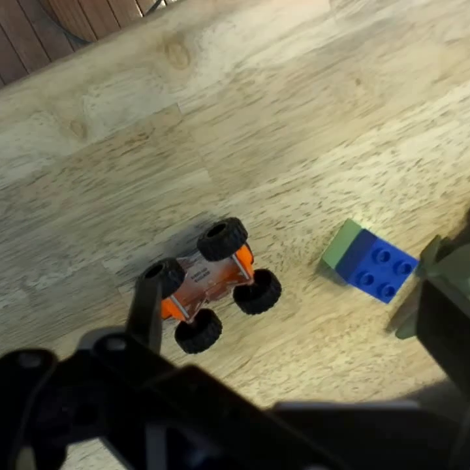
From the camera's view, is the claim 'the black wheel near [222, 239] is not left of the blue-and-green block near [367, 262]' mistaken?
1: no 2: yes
2
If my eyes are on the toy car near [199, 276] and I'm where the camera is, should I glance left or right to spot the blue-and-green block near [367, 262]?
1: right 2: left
1
